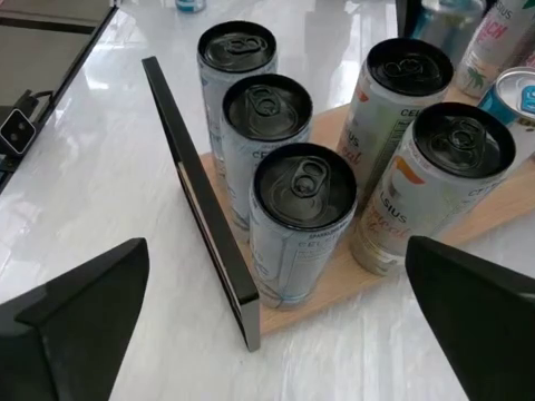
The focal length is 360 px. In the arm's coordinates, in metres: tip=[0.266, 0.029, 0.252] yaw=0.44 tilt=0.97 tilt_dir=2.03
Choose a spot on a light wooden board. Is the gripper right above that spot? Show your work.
Light wooden board: at (513, 212)
Spot straight below the gripper: (267, 388)
Gap right in the picture ≈ 0.244 m
Gap up in the picture ≈ 0.144 m
Picture right, in the arm's axes = (cos(yaw), sin(yaw)) = (cos(0.44), sin(0.44)) = (0.905, 0.426)
Picture up, in the arm's axes = (-sin(yaw), cos(yaw)) = (-0.426, 0.905)
Move = gap right * picture right + gap up * picture up = 0.244 * (0.905, 0.426) + 0.144 * (-0.426, 0.905) = (0.159, 0.234) m
Target = tip + move = (0.266, 0.029) + (0.159, 0.234) = (0.425, 0.263) m
Distance to move = sqrt(0.159^2 + 0.234^2) = 0.283 m
Lined up (within 0.02 m)? 0.283 >= 0.02, so no
